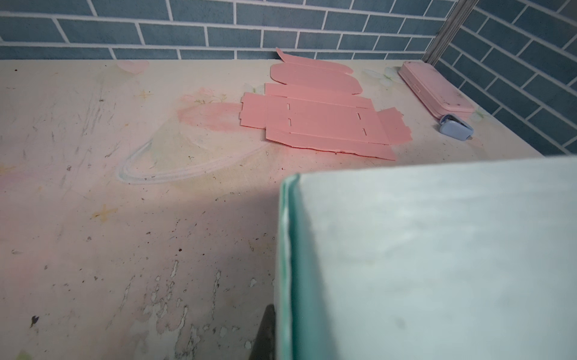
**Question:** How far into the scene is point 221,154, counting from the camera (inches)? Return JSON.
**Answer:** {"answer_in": 12.0}

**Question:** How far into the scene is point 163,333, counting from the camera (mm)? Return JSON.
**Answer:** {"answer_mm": 182}

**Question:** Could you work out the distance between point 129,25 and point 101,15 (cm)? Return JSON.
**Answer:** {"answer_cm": 4.0}

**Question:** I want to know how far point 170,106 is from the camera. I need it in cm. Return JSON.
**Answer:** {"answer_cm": 34.5}

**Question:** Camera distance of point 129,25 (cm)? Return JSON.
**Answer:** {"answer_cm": 38.9}

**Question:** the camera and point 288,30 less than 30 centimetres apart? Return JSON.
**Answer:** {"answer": false}

